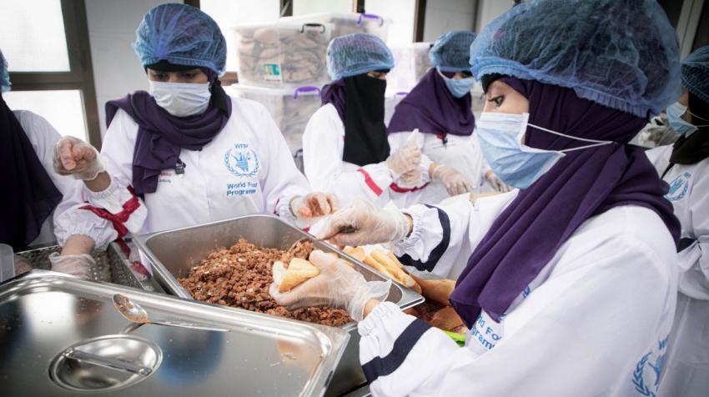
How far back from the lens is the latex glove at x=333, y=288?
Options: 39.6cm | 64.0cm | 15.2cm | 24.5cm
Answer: 64.0cm
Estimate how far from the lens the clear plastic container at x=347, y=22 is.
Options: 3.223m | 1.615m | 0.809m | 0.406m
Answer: 1.615m
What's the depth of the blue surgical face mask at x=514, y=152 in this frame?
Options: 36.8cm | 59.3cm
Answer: 59.3cm
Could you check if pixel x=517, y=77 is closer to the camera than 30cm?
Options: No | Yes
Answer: No
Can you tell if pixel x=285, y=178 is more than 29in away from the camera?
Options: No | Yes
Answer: Yes
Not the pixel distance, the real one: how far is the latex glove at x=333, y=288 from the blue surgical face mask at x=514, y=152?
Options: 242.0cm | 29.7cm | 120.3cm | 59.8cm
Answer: 29.7cm
